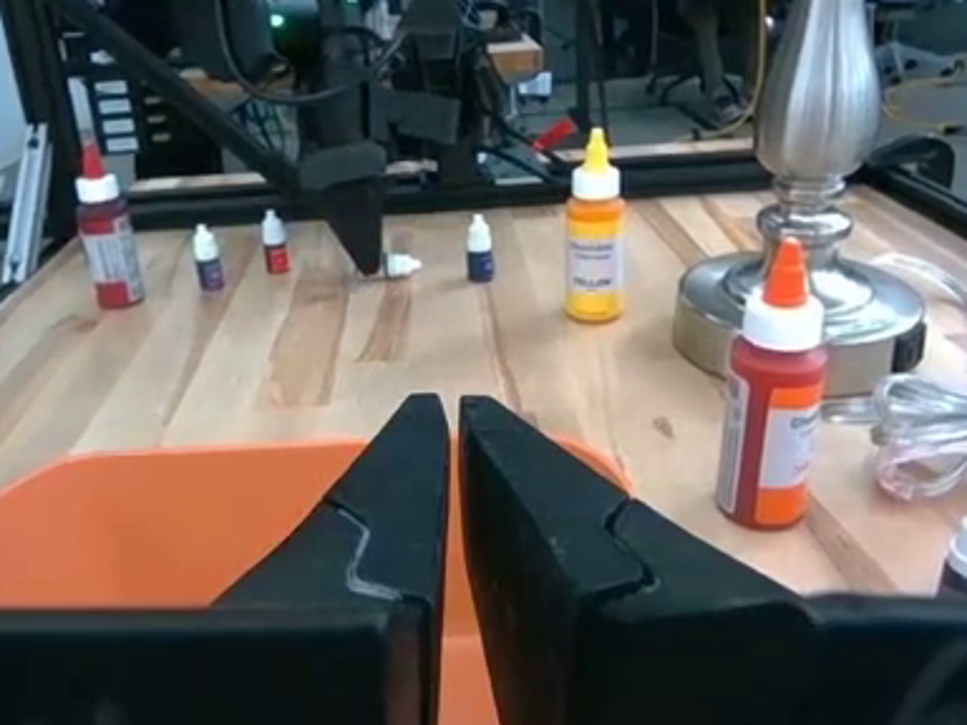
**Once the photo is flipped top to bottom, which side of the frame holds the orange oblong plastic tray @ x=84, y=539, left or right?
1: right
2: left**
2

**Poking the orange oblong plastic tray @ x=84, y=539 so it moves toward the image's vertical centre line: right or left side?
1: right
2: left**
2

